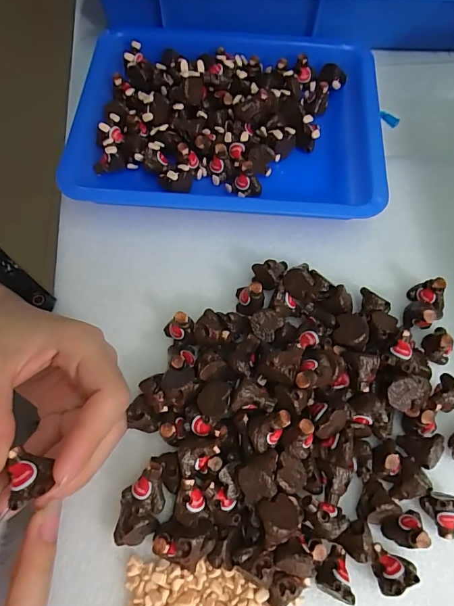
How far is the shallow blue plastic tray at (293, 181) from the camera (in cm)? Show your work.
Endpoints: (74, 113), (382, 135)
Actual size ~ 22.8 cm
Size in the image = sqrt((382 - 74)**2 + (135 - 113)**2) = 309 px
Focal length ~ 400 px
Depth = focal length * actual size / size in the image = 400 * 22.8 / 309 = 29.5 cm
